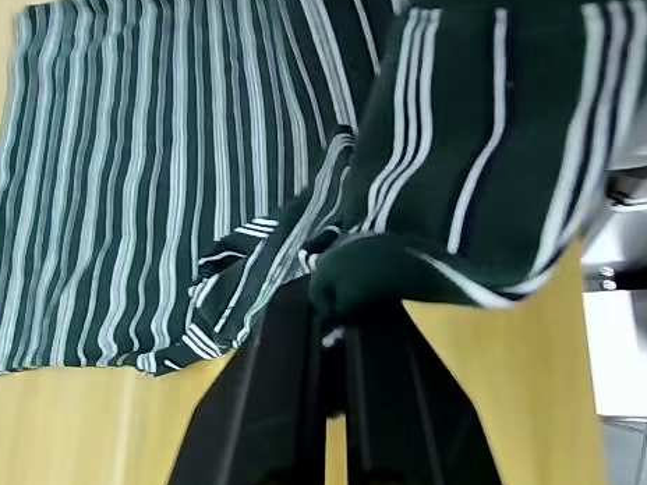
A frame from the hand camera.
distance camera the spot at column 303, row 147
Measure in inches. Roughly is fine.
Roughly 9in.

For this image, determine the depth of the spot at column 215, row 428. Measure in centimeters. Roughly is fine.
Roughly 6cm.

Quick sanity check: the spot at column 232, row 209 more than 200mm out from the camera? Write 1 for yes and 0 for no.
1

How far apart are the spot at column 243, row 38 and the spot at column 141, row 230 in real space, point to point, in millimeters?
Roughly 138mm.

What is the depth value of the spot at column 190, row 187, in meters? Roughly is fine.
Roughly 0.26m.

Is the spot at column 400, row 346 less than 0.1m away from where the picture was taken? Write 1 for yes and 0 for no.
1

